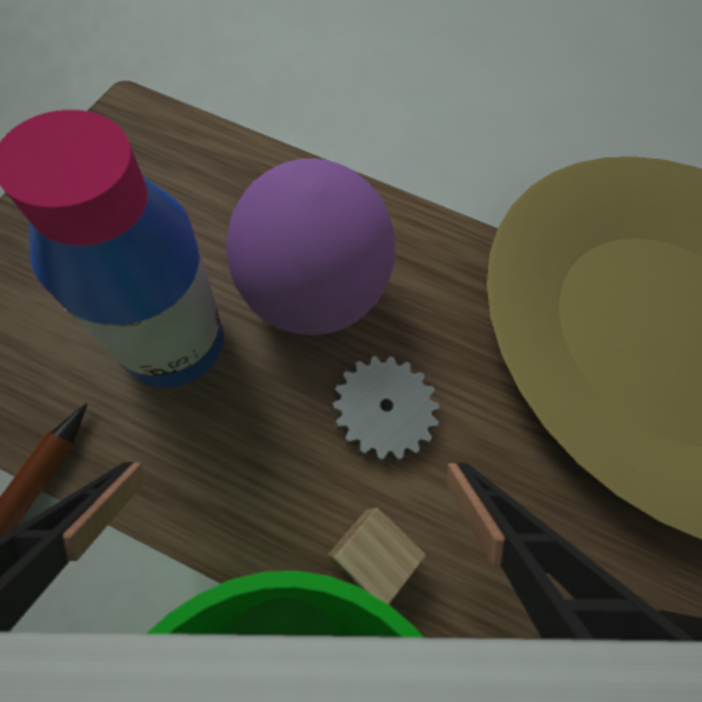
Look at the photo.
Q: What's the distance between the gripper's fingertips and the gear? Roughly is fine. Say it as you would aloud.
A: Six centimetres.
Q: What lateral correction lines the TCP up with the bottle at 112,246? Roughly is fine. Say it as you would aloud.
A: Left five centimetres.
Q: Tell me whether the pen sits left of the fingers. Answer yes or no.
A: Yes.
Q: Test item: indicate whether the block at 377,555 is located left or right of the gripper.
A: Right.
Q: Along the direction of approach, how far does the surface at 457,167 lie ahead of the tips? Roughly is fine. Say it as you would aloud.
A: Fifteen centimetres.
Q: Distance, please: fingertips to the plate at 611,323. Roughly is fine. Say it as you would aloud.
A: Eighteen centimetres.
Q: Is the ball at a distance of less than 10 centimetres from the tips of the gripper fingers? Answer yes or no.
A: Yes.
